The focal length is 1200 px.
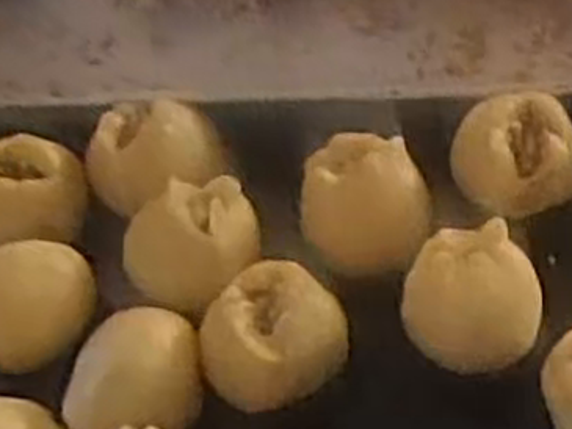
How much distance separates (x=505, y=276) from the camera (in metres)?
0.611

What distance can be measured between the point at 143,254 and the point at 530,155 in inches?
8.67

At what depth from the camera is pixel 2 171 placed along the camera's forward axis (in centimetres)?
75.2

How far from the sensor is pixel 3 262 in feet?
2.231

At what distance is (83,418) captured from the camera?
2.077ft

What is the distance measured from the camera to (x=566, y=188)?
2.182 feet

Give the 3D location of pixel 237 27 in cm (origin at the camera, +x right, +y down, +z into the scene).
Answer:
(-3.3, -13.4, 87.3)

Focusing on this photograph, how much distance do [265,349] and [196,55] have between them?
12.19 inches

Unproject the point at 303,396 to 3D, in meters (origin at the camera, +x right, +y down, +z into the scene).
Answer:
(0.010, 0.095, 0.638)

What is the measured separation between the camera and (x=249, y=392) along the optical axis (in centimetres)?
63.3

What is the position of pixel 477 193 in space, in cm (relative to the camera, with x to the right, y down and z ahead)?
(10.8, -1.2, 67.4)

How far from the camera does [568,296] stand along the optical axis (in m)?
0.656

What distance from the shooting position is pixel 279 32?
857 millimetres

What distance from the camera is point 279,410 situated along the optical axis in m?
0.651
